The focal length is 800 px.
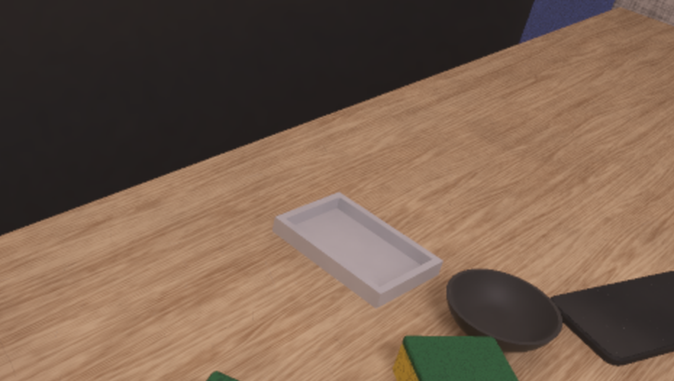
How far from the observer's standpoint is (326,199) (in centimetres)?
70.6

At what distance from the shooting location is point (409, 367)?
0.530 m

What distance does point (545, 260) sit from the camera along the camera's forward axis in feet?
2.381

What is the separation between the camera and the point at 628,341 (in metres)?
0.636

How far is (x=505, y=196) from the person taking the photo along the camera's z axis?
31.90 inches

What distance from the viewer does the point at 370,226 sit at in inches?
27.49
